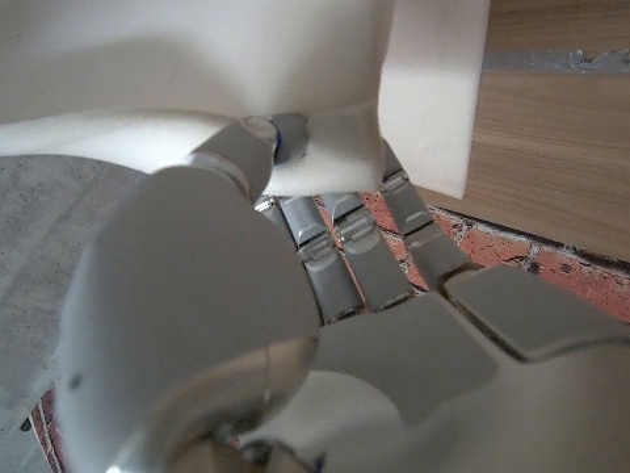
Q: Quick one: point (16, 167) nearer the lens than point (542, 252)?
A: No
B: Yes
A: A
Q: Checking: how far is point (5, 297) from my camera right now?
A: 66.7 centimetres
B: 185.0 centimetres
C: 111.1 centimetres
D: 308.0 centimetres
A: A
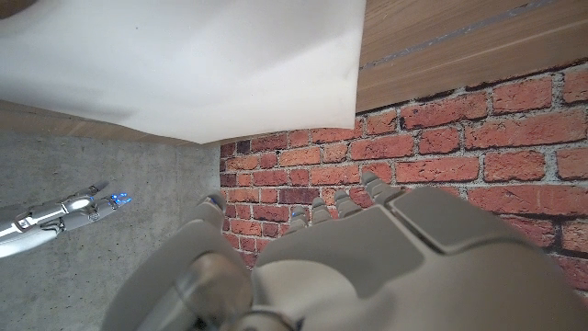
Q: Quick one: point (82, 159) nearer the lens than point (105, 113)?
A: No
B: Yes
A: A
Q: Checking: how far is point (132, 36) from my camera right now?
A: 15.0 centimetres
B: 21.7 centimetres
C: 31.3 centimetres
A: B
